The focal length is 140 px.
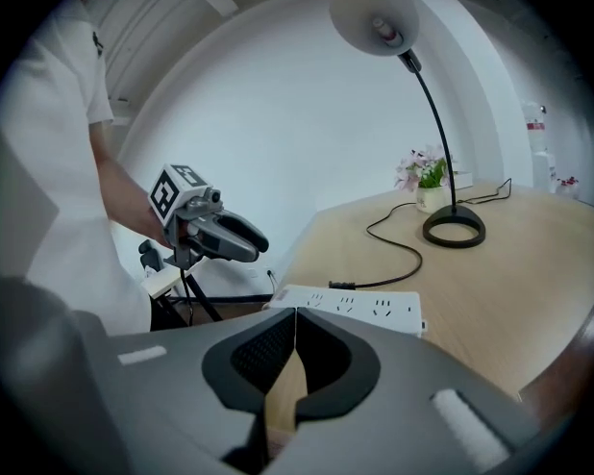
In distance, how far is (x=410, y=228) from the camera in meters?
0.321

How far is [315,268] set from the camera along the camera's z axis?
326 mm

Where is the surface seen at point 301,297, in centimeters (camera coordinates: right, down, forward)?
(0.7, 9.1, 21.0)

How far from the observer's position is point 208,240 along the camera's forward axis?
15.0 centimetres

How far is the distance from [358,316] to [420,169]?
40.4 cm

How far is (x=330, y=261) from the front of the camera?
33.5cm

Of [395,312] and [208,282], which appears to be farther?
[208,282]

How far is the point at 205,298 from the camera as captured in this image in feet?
3.821

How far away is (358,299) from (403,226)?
29.6 cm

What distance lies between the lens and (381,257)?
272 mm

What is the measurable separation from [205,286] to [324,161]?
1.976 meters

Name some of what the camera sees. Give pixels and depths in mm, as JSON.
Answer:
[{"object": "strip", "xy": [357, 306], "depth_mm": 158}]

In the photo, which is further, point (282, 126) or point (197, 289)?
point (197, 289)

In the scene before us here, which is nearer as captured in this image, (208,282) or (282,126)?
(282,126)

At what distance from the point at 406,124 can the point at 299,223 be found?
3.126 ft

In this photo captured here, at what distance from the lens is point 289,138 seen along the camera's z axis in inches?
32.27

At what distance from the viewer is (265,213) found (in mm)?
1071

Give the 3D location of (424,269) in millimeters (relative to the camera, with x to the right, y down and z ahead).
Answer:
(208, 52, 191)
